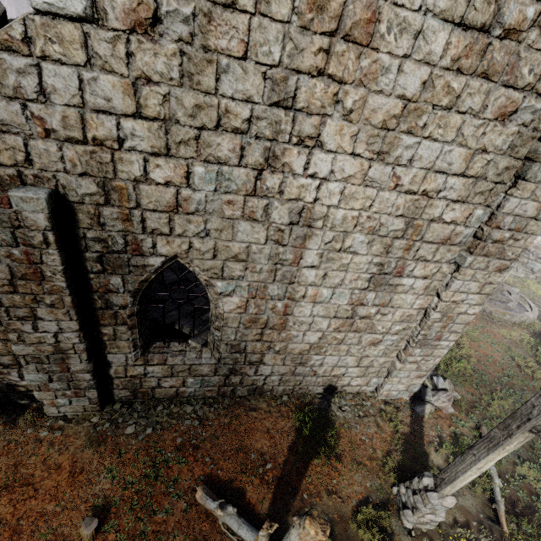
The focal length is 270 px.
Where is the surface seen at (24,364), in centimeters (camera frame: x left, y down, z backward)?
(531, 204, -585)

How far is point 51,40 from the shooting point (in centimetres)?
333

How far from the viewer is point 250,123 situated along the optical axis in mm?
4184

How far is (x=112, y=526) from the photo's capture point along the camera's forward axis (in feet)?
17.9

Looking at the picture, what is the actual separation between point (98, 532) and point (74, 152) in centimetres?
710

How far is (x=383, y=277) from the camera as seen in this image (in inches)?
250

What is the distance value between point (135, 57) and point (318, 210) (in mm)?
3552

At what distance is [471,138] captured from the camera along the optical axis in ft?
15.6

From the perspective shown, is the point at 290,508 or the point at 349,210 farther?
the point at 290,508

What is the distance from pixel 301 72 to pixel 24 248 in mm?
5146

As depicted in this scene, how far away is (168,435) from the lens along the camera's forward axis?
275 inches

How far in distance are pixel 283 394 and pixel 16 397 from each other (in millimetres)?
7098

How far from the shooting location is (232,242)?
534 cm

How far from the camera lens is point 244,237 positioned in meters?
5.32

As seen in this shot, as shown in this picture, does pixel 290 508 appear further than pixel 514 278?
No

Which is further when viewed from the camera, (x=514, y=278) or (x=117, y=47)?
(x=514, y=278)

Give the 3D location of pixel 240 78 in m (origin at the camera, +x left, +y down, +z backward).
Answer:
(0.42, -2.72, -3.83)

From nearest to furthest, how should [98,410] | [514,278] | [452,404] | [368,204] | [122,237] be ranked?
[122,237] < [368,204] < [98,410] < [452,404] < [514,278]

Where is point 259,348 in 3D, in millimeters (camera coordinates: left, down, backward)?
(281, 2081, -7199)

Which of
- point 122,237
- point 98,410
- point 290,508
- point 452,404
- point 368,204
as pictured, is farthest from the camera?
point 452,404

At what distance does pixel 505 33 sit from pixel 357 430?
29.6ft

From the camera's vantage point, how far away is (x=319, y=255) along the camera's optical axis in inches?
228

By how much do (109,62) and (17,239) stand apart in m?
3.06
